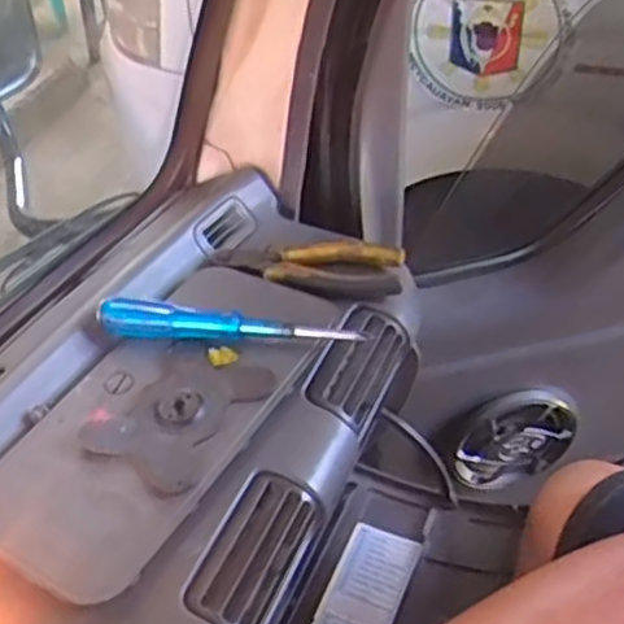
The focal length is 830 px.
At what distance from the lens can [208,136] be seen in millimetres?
790

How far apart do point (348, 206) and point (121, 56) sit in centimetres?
136.6

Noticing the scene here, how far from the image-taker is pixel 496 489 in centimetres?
111.9

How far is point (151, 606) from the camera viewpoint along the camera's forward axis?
45.9 cm

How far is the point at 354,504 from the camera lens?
32.88 inches

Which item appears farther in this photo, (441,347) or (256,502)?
(441,347)

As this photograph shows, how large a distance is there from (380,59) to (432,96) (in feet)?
3.336

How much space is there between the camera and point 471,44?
1574 mm

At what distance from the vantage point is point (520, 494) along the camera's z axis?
1133mm

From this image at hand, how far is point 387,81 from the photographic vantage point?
76.4 centimetres

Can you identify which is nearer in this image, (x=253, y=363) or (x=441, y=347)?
(x=253, y=363)

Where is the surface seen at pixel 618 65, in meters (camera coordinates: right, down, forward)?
(0.554, -0.447, 1.558)

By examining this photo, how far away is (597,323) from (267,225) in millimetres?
459

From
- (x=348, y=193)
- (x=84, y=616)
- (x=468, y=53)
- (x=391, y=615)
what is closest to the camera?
(x=84, y=616)

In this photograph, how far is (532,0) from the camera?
1457 mm

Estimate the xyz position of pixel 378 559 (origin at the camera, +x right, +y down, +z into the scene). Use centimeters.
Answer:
(6.3, 23.8, 79.5)

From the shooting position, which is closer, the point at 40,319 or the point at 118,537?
the point at 118,537

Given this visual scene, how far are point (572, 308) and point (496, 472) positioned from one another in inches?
10.08

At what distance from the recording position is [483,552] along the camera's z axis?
2.536ft

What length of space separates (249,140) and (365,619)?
0.449m

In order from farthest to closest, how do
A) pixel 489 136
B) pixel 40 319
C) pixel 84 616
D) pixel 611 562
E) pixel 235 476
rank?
pixel 489 136
pixel 40 319
pixel 235 476
pixel 84 616
pixel 611 562

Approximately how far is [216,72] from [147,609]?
0.471 m

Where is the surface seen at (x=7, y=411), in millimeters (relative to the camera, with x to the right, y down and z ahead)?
(-213, 70, 564)
